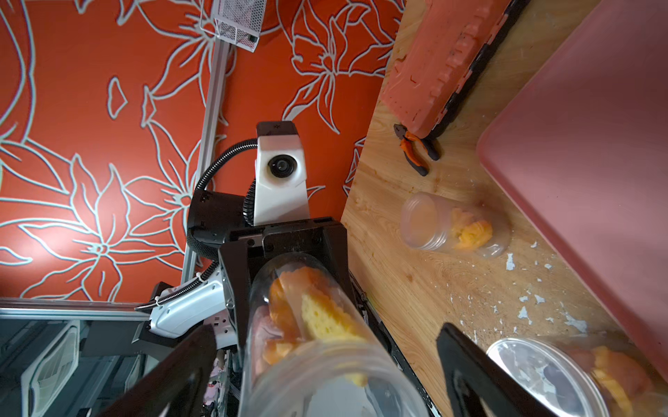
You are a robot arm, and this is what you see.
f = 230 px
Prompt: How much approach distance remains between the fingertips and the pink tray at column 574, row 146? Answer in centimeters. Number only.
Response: 18.8

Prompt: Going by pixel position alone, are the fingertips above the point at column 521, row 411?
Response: yes

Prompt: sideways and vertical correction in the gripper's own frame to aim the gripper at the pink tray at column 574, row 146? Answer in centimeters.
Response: 26.2 to the right, 2.7 up

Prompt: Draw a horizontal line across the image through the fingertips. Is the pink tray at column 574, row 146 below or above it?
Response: above

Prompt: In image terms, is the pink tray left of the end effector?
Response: no

